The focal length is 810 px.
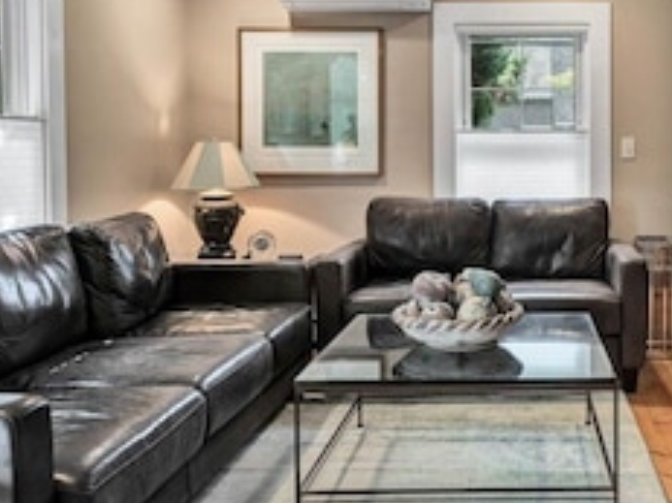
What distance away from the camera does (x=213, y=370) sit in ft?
9.20

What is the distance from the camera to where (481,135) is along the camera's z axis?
4.61 m

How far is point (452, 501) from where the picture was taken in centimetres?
265

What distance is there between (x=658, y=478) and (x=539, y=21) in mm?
2705

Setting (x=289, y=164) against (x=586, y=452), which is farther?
(x=289, y=164)

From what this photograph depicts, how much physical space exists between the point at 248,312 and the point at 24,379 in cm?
96

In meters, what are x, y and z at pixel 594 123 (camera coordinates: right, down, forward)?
(1.47, -0.72, 4.40)

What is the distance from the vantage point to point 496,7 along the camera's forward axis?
4442mm

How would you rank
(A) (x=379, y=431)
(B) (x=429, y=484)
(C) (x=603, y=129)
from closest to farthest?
(B) (x=429, y=484) → (A) (x=379, y=431) → (C) (x=603, y=129)

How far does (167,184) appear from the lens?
480 cm

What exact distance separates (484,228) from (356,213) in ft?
2.77

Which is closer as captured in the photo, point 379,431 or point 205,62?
point 379,431

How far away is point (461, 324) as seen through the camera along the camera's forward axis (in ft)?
8.71

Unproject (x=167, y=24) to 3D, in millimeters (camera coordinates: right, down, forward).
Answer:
(-876, -1259, 4693)

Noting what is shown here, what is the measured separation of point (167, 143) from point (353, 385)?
8.98ft

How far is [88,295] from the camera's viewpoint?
344cm

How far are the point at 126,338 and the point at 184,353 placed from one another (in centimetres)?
43

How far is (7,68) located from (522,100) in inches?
99.9

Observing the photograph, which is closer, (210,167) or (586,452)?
(586,452)

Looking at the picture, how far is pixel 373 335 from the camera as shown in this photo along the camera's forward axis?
303 centimetres

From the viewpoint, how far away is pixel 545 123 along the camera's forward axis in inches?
179

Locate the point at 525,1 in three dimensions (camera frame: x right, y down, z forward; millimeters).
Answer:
(1073, -1431, 4423)

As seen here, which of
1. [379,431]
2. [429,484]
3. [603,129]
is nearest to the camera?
[429,484]
